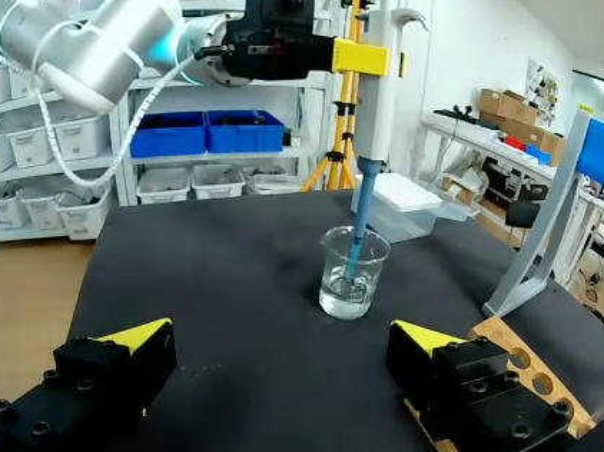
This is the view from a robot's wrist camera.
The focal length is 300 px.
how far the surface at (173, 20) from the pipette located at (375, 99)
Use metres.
0.266
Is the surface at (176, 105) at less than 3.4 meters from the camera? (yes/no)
Yes.
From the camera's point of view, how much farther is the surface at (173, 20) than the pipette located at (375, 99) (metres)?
0.067
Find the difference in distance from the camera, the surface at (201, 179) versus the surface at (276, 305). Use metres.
1.560
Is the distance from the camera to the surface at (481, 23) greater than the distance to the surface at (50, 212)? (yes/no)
Yes.
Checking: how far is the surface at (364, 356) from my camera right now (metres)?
0.270
